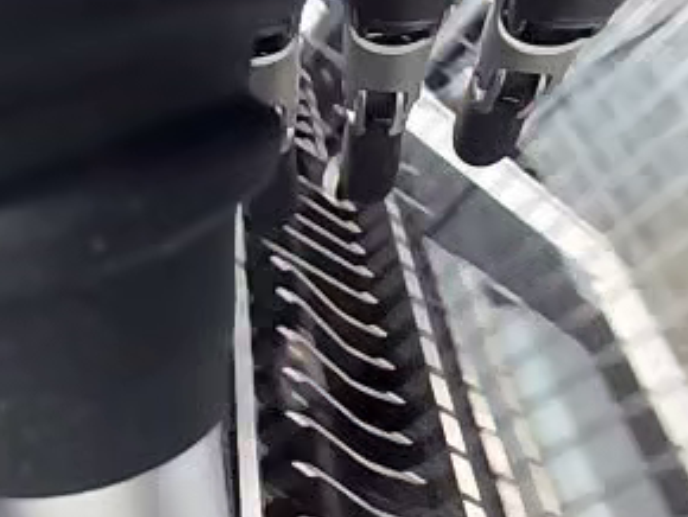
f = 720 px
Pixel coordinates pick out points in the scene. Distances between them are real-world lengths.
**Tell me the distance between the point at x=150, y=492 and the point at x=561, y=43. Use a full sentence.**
The Euclidean distance from the point at x=150, y=492 to the point at x=561, y=43 measures 4.4 in.

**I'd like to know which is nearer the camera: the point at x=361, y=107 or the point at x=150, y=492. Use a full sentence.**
Between the point at x=361, y=107 and the point at x=150, y=492, the one closer to the camera is the point at x=150, y=492.

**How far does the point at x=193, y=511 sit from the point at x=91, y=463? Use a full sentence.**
A string stretched from the point at x=91, y=463 to the point at x=193, y=511 would measure 0.5 in.

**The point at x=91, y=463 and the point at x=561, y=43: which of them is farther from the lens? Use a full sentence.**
Comparing the point at x=561, y=43 and the point at x=91, y=463, the more distant object is the point at x=561, y=43.

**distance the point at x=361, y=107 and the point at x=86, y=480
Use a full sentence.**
The point at x=361, y=107 and the point at x=86, y=480 are 5.4 in apart.

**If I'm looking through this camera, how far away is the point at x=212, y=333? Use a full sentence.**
The point at x=212, y=333 sits 2.5 in from the camera.

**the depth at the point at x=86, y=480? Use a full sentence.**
In this image, the depth of the point at x=86, y=480 is roughly 2.3 in.

